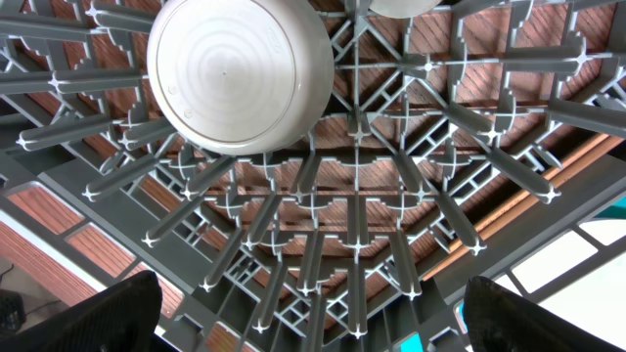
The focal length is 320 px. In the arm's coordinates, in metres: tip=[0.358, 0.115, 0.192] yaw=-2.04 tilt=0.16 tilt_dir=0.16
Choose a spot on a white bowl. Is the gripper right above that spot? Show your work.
White bowl: at (242, 63)
Going straight down, the gripper lands at: (334, 145)
Gap right in the picture ≈ -0.049 m
Gap up in the picture ≈ 0.065 m
Picture right, in the arm's axes = (cos(yaw), sin(yaw)) = (cos(-2.04), sin(-2.04)) = (-0.452, -0.892)
Picture up, in the arm's axes = (-sin(yaw), cos(yaw)) = (0.892, -0.452)
Move = gap right * picture right + gap up * picture up = -0.049 * (-0.452, -0.892) + 0.065 * (0.892, -0.452) = (0.080, 0.014) m
New position = tip + move = (0.358, 0.115) + (0.080, 0.014) = (0.438, 0.129) m
Distance to move = sqrt(0.080^2 + 0.014^2) = 0.081 m
Lined up (within 0.02 m)? 0.081 >= 0.02, so no
